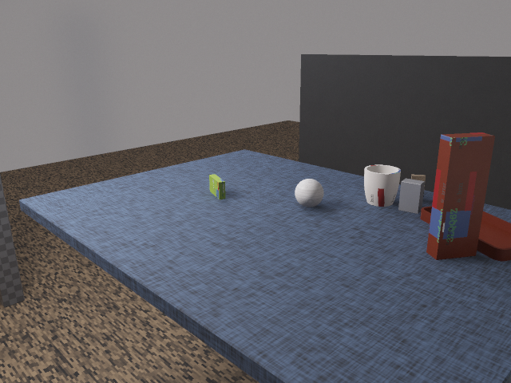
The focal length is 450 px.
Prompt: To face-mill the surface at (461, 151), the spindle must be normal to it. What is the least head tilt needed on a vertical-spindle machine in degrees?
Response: about 90 degrees

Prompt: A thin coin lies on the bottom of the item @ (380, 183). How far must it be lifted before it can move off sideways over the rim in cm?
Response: about 7.6 centimetres

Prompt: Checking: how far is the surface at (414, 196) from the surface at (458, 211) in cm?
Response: about 22.9 centimetres

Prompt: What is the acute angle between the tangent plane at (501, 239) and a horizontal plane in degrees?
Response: about 0 degrees

